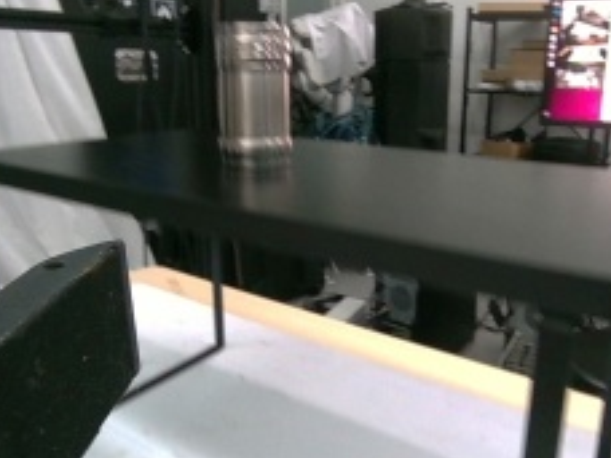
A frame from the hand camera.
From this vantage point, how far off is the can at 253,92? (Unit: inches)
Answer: 12.7 inches
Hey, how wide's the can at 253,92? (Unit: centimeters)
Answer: 3.9 centimeters
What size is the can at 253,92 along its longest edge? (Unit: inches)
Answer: 2.7 inches
